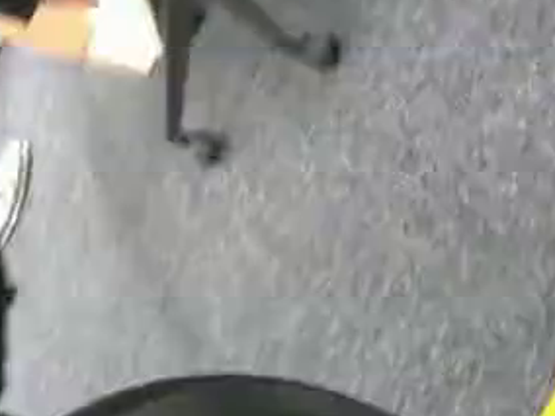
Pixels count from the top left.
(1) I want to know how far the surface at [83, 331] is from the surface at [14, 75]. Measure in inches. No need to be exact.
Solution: Best guess: 42 in.
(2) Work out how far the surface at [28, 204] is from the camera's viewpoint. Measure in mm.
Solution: Looks like 2310 mm.
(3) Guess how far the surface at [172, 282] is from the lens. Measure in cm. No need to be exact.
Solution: I'd say 154 cm.
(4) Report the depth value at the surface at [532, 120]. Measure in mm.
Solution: Looks like 842 mm.
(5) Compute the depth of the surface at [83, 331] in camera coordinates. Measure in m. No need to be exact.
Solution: The surface at [83, 331] sits about 1.85 m away.
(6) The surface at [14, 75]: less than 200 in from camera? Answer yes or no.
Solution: Yes.
